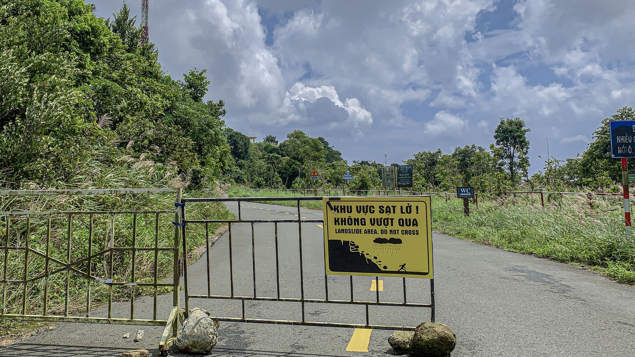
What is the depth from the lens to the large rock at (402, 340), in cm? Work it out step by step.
Edge pixels: (387, 339), (412, 339)
True span across the line of sight ~ 25.2 cm
Apparent span = 412 - 387 = 25 px
Focal length ~ 430 px
Distance from the camera = focal length * true span / apparent span = 430 * 25.2 / 25 = 433.4 cm
